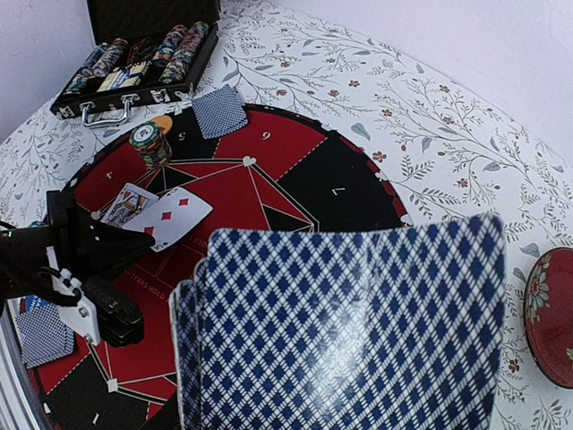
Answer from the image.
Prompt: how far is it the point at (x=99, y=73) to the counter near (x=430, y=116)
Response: 0.566 m

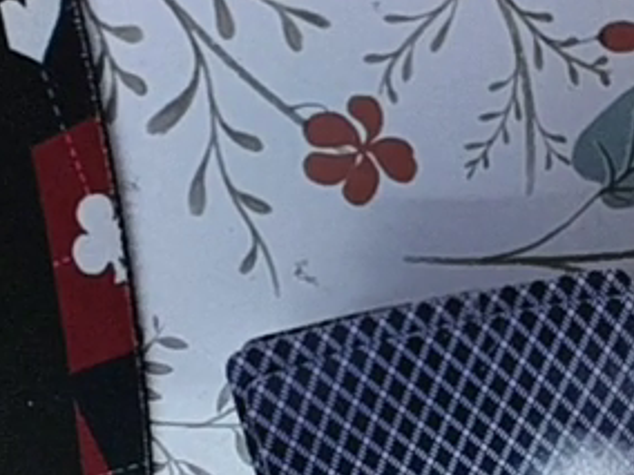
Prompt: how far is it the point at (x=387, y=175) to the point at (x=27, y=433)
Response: 0.090 m

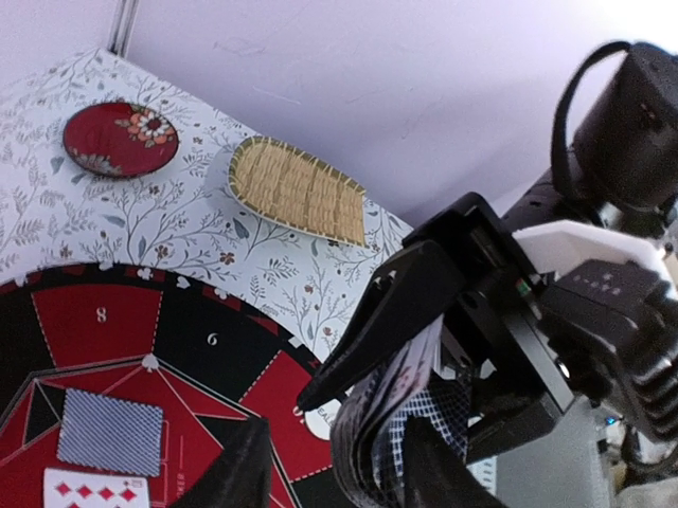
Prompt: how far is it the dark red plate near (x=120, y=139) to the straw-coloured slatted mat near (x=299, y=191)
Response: 0.265 m

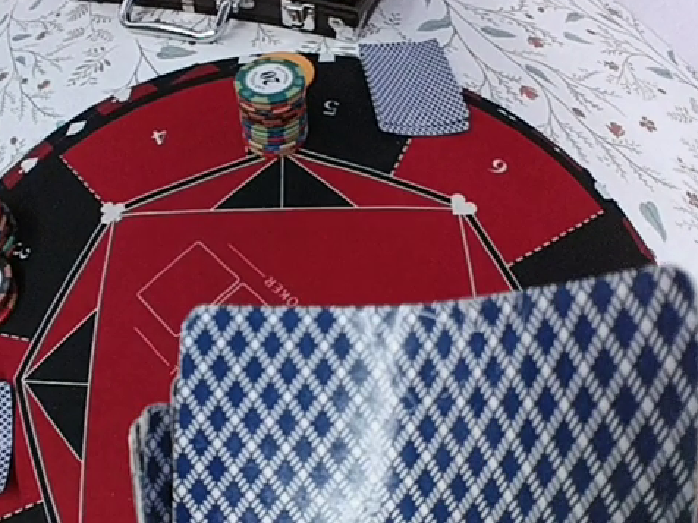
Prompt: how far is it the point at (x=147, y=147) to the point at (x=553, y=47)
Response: 0.337 m

